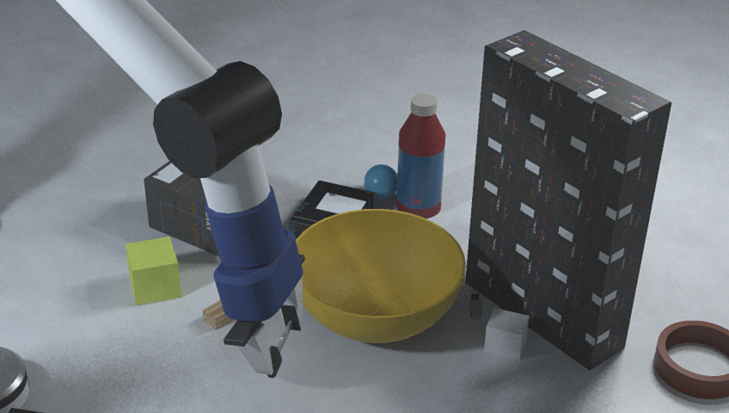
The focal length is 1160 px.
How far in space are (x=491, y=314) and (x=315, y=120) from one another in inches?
19.03

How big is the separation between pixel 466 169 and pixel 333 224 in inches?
10.78

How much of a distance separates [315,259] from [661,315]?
0.379 metres

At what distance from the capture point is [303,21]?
71.82 inches

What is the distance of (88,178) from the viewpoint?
145.6cm

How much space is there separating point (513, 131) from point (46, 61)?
0.847m

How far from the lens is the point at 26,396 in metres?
1.130

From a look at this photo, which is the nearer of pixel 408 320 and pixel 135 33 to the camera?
pixel 135 33

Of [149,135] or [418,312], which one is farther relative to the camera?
[149,135]

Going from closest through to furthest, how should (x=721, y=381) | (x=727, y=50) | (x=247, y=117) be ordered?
(x=247, y=117)
(x=721, y=381)
(x=727, y=50)

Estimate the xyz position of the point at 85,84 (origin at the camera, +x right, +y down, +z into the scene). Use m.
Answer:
(-0.397, -0.173, 1.651)

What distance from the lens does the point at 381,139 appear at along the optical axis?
5.057ft

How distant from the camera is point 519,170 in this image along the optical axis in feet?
3.784

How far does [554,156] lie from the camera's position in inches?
43.56

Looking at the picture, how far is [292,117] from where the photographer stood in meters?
1.585

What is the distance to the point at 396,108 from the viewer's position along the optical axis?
5.276 ft

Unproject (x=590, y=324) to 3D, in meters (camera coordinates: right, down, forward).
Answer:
(0.225, 0.118, 1.155)

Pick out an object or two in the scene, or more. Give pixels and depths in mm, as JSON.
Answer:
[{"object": "block", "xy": [506, 333], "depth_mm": 1181}]
